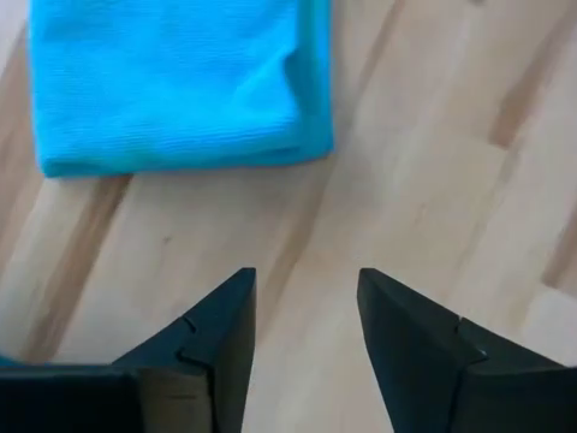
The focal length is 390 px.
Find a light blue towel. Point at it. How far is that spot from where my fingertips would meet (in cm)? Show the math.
Where the fingertips would meet: at (314, 288), depth ≈ 11.0 cm
Light blue towel: at (180, 83), depth ≈ 19.2 cm
Ahead = object depth - fingertip depth = 19.2 - 11.0 = 8.2 cm
Right of the fingertips ≈ -5.8 cm
Down from the fingertips ≈ -8.6 cm
Total distance = √(ahead² + right² + down²) = √(8.2² + (-5.8)² + (-8.6)²) = 13.2 cm
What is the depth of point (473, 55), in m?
0.202
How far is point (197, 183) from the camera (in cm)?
20.5
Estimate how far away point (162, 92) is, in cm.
19.1
